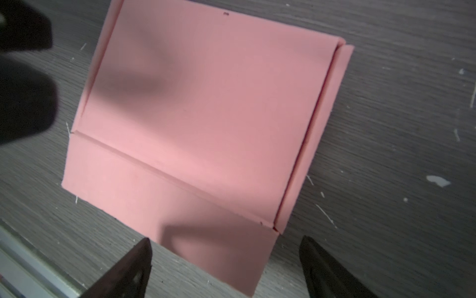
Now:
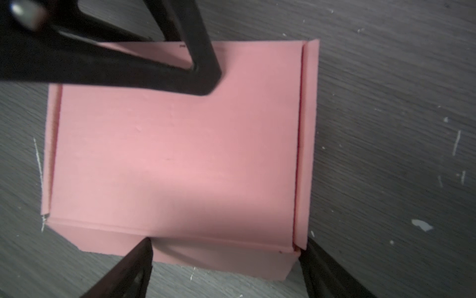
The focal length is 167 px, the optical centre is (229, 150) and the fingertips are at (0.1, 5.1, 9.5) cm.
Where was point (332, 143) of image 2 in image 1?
[339, 105]
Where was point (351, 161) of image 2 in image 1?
[359, 121]
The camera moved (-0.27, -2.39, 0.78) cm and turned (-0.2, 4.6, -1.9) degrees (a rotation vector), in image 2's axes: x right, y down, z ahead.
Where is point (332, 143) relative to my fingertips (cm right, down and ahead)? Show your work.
Match in image 1: (339, 105)
Lens distortion: small
With the camera's turn undone = (339, 105) rotated by (0.2, -4.6, 1.9) degrees = (322, 110)
Disparity in y = 110 - 143 = -33 px
Pixels from centre = 110 - 150 = -40 px
Depth = (focal length * move down - pixels from centre * move ahead) / disparity = (167 * (-2.39) - (-40) * 0.78) / (-33) = (-399.13 - (-31.2)) / (-33) = -367.93 / (-33) = 11.1 cm
Right of the camera = (x - centre x) * depth / focal length = (332 - 229) * 11.1 / 167 = 6.8 cm
Down from the camera = (y - centre y) * depth / focal length = (143 - 150) * 11.1 / 167 = -0.5 cm
Offset = (right, down, depth) - fingertips = (6.8, -0.5, 11.1) - (0.1, 5.1, 9.5) = (6.7, -5.6, 1.6) cm
Between the fingers? no
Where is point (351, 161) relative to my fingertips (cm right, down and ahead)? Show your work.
Match in image 1: (359, 121)
Lens distortion: small
With the camera's turn undone = (359, 121) rotated by (0.2, -4.6, 1.9) degrees = (340, 126)
Disparity in y = 126 - 161 = -35 px
Pixels from centre = 126 - 150 = -24 px
Depth = (focal length * move down - pixels from centre * move ahead) / disparity = (167 * (-2.39) - (-24) * 0.78) / (-35) = (-399.13 - (-18.72)) / (-35) = -380.41 / (-35) = 10.9 cm
Right of the camera = (x - centre x) * depth / focal length = (351 - 229) * 10.9 / 167 = 8.0 cm
Down from the camera = (y - centre y) * depth / focal length = (161 - 150) * 10.9 / 167 = 0.7 cm
Offset = (right, down, depth) - fingertips = (8.0, 0.7, 10.9) - (0.1, 5.1, 9.5) = (7.9, -4.4, 1.4) cm
Between the fingers? no
